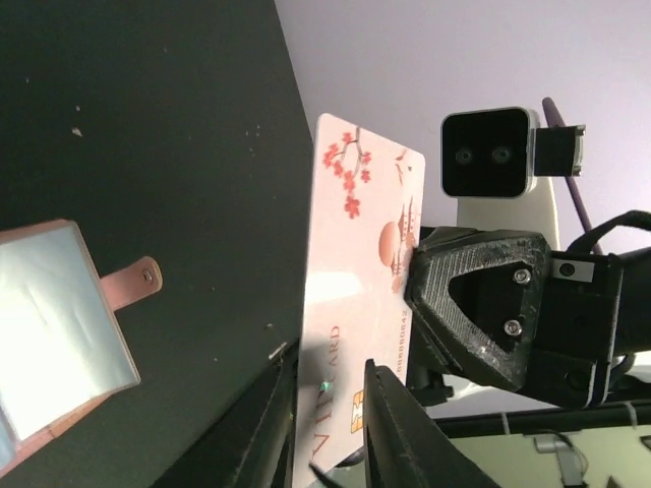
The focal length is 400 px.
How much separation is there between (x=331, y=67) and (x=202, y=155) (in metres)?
0.472

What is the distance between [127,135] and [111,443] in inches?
8.19

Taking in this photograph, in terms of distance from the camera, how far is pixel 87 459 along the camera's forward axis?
213 millimetres

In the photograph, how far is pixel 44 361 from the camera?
0.195m

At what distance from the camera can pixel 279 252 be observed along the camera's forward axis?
0.489 metres

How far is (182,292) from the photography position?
0.313 m

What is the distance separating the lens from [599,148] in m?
0.648

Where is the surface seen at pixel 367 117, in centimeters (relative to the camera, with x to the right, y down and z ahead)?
(7.7, -24.5, 75.3)

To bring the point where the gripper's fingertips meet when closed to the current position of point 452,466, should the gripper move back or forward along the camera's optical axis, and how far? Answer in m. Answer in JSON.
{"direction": "back", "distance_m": 0.043}

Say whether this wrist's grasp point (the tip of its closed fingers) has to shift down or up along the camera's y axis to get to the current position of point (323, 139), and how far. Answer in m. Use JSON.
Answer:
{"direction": "up", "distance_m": 0.056}

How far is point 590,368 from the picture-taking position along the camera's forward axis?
0.501 ft

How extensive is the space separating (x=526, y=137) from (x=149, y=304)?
25.2 cm

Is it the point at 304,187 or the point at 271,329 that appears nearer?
the point at 271,329

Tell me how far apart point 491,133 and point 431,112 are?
0.575 m

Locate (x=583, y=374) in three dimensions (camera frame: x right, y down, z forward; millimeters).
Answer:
(100, 50, 154)

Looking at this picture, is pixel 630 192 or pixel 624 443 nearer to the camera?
pixel 630 192

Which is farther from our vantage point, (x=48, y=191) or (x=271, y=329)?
(x=271, y=329)

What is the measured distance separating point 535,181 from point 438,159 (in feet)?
1.854

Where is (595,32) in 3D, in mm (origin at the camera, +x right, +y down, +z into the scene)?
(427, -342, 627)

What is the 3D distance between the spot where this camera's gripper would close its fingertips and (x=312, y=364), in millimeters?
7

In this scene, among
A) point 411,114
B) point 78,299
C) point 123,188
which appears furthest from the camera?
point 411,114

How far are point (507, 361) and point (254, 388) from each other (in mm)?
109

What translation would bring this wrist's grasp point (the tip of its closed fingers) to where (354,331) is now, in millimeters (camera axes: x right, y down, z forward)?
(7, -11, 11)

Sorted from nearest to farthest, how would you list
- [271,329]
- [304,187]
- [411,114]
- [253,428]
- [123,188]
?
[253,428]
[123,188]
[271,329]
[304,187]
[411,114]

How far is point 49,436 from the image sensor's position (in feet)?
0.629

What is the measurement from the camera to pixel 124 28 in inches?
12.46

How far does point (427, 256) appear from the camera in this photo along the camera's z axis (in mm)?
122
